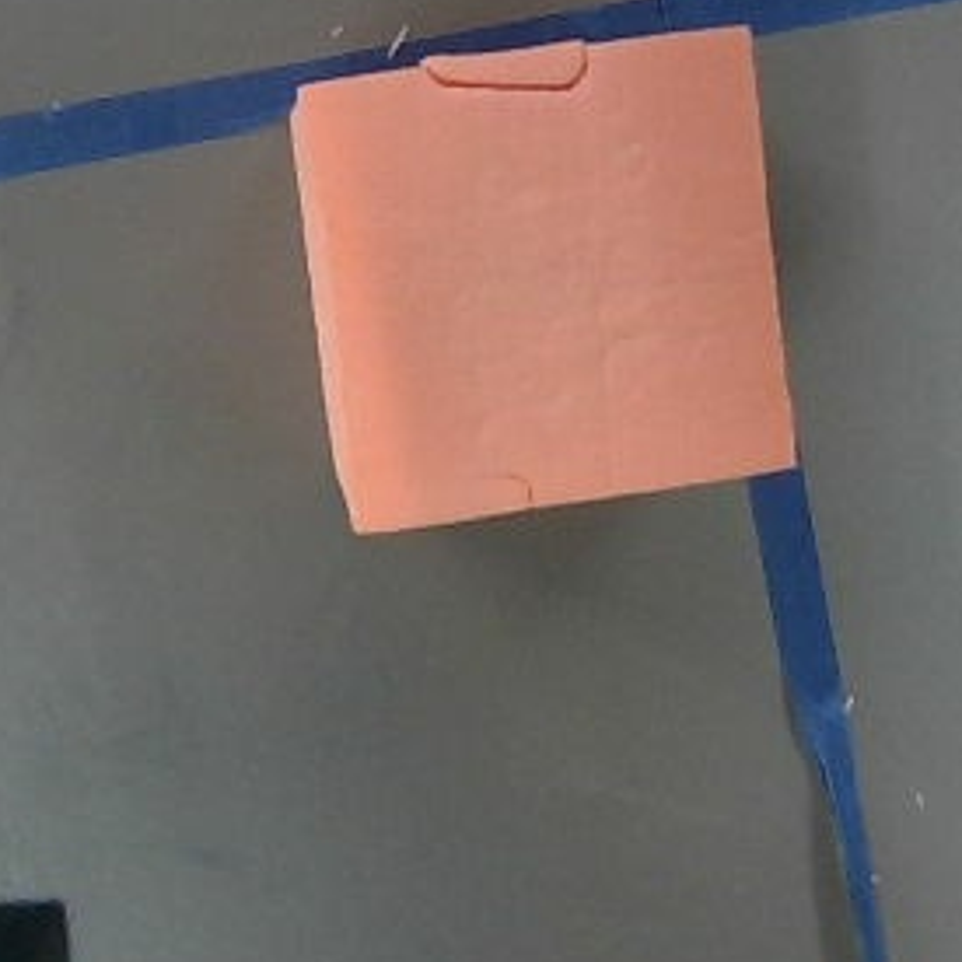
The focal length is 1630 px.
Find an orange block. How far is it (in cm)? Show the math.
Location: (533, 218)
Endpoints: (316, 305), (771, 250)
Apparent span = √((771 − 316)² + (305 − 250)²) = 458 px
Physical span ≈ 6.1 cm
Depth = focal length × physical span / apparent span = 1630 × 6.1 / 458 = 21.7 cm
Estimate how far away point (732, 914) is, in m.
0.28
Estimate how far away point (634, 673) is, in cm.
27.9
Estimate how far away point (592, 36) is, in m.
0.27
